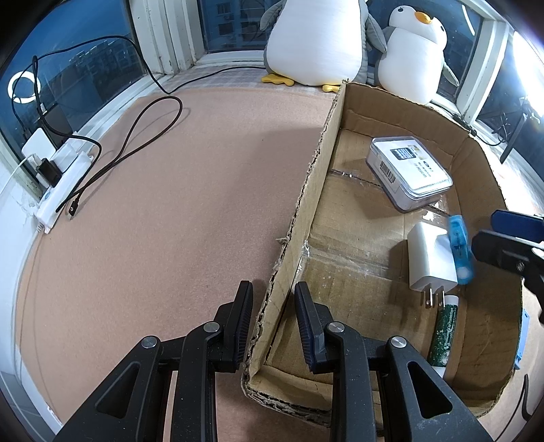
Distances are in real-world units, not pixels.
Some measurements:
distance between the point at (x=132, y=100) and the point at (x=124, y=180) - 0.271 m
distance between the point at (x=289, y=181) and the point at (x=402, y=310) - 0.139 m
distance between the point at (x=123, y=174) and the point at (x=130, y=180) - 0.022 m
camera range to the point at (x=123, y=174) - 0.196 m
measured depth of the point at (x=132, y=100) - 0.298 m
farther from viewpoint the point at (x=402, y=310) vs the point at (x=130, y=180) - the point at (x=130, y=180)
depth order the point at (x=260, y=408) vs the point at (x=124, y=180) - farther - the point at (x=124, y=180)
distance from camera to the point at (x=289, y=181) - 0.180 m
